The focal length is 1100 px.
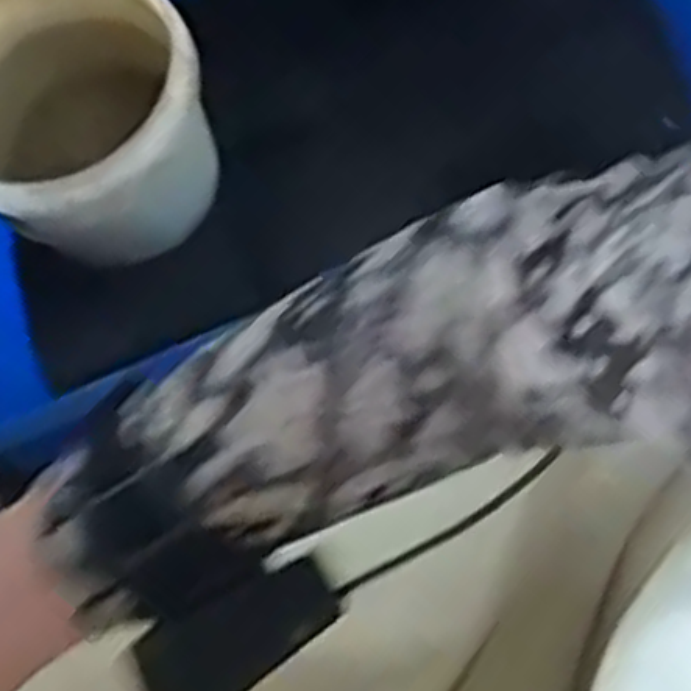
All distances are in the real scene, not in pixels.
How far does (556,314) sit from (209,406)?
0.12 m

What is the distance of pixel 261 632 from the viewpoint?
376 mm

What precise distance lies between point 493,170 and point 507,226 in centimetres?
42.8

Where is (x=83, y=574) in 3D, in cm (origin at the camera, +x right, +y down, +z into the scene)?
(-8.2, 7.2, 35.9)

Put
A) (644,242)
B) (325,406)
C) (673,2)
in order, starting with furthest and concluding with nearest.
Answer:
(673,2) → (325,406) → (644,242)

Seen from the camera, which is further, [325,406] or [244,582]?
[244,582]

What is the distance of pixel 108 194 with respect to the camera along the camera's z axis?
0.63 m

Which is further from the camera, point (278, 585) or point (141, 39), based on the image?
point (141, 39)

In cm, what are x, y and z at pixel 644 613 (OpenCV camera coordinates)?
(8.3, 7.4, 29.9)

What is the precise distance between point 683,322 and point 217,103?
1.778ft

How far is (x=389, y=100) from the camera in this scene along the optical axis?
0.72 metres

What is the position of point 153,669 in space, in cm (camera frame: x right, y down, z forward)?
(-6.0, 10.3, 36.1)

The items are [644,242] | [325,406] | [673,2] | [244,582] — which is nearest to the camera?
[644,242]

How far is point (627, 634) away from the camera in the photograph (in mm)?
300

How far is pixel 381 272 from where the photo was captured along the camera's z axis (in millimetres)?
333

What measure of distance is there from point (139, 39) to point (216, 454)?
1.447ft

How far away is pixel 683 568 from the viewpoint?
289mm

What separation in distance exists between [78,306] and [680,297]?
588mm

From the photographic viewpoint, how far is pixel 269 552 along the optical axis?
0.38 m

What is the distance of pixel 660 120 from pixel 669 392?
1.712 feet

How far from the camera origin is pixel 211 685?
366 mm

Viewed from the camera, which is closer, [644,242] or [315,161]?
[644,242]

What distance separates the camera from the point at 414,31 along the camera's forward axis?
708 millimetres
